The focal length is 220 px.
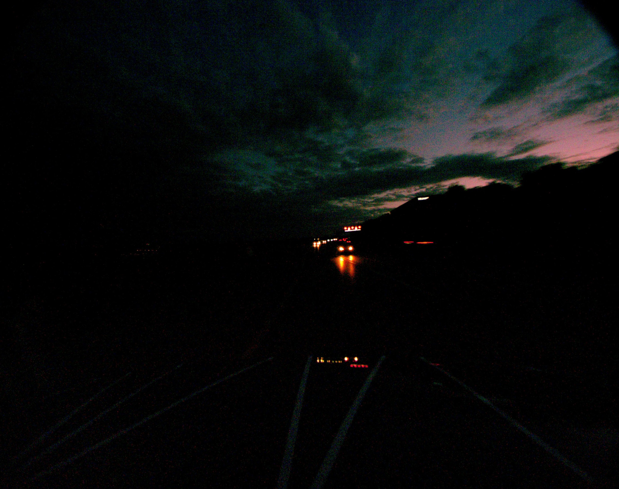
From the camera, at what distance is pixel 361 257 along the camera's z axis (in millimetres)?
23151

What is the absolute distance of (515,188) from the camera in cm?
4444

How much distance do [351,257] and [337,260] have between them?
3.28m

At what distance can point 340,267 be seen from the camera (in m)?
14.6

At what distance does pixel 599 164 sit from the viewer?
27.7 metres

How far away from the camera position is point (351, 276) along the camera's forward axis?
1059 centimetres

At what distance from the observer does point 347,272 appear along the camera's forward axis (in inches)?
477

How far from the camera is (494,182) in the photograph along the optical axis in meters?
47.3

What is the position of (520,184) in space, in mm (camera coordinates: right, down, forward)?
(38280, -11337, 39757)

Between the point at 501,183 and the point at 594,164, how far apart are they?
15.2 meters

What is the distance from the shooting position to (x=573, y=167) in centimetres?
3198

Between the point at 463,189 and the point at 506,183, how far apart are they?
1111cm

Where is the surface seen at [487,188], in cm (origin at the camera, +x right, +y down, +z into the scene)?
(3899, -1285, 4789)

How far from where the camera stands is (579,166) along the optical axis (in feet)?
104

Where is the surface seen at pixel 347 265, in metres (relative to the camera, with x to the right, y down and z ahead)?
(2.70, 1.34, 15.88)
